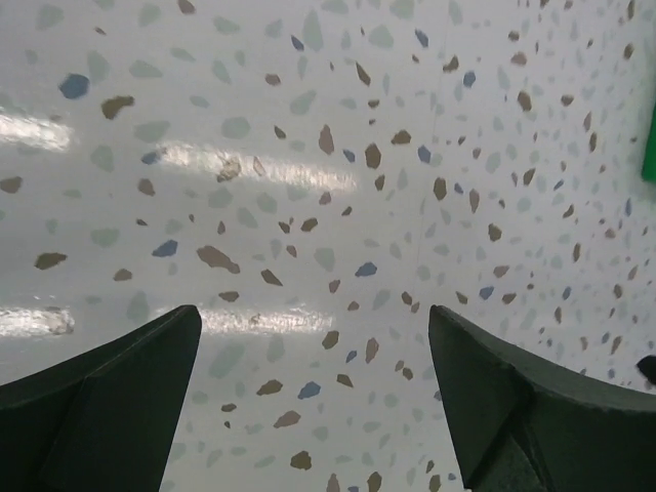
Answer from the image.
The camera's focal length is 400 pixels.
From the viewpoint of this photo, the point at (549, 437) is 6.8 centimetres away.
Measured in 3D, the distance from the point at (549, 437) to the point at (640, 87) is 53.9 centimetres.
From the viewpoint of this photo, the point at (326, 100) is 28.8 centimetres away.
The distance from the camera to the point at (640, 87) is 45.1 centimetres.
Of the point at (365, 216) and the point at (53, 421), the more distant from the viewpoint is the point at (365, 216).
